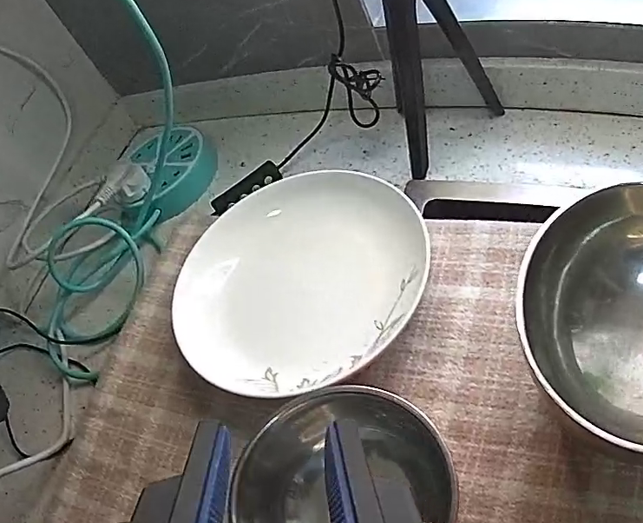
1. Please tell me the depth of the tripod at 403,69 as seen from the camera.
I'd say 38.4 centimeters.
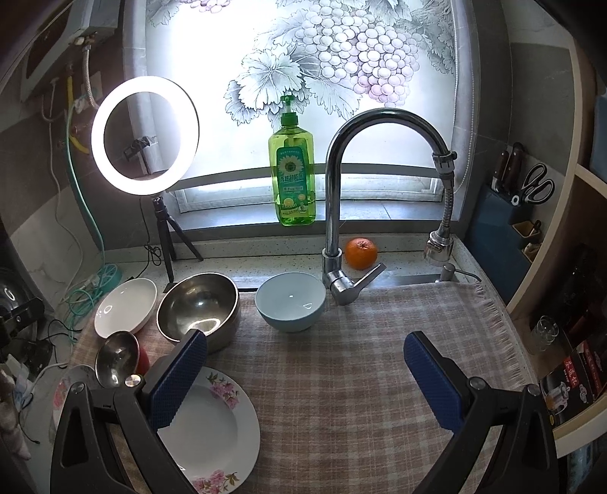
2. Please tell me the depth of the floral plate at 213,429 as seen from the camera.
I'd say 23.8 centimeters.
